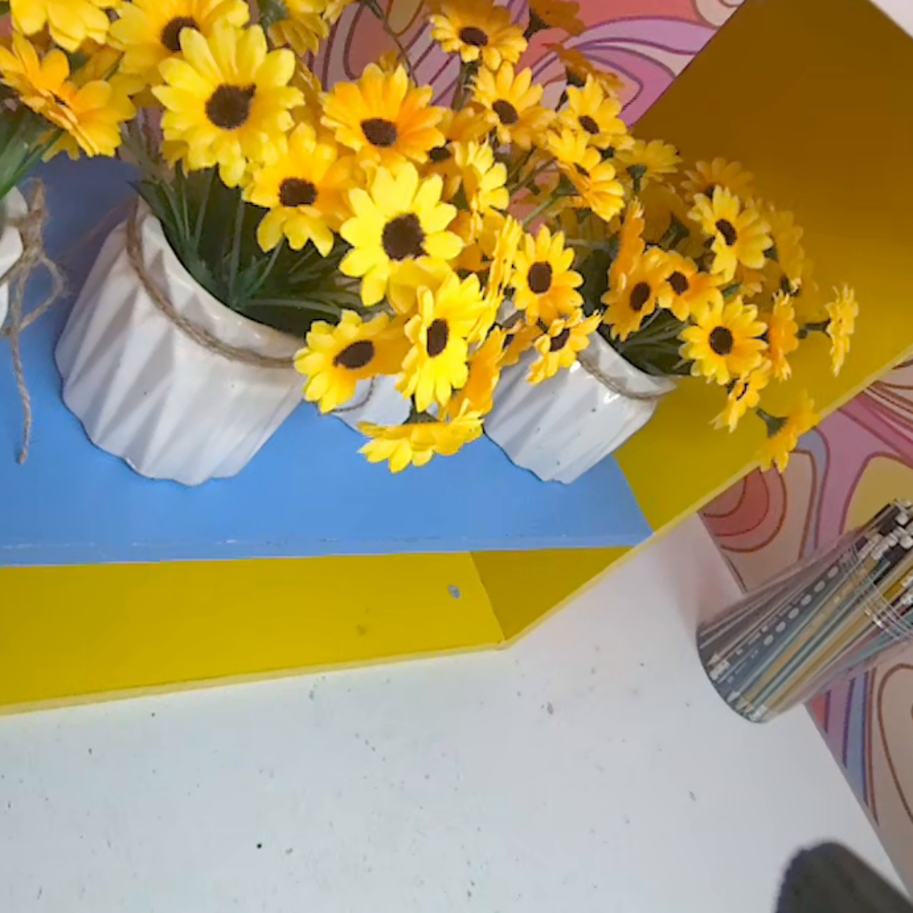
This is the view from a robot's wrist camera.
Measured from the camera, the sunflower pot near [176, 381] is 299mm away.
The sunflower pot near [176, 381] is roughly 82mm across.
